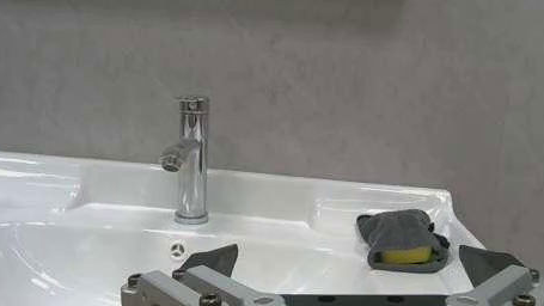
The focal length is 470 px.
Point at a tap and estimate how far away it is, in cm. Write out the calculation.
Location: (195, 108)
Edges: (183, 222), (184, 97)
Size in the image = √((184 − 183)² + (222 − 97)²) = 125 px
Real size ≈ 18.9 cm
Depth = focal length × real size ÷ size in the image = 470 × 18.9 ÷ 125 = 71.1 cm
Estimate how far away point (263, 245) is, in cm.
66.1
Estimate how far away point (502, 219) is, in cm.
78.8
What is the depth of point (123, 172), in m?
0.752
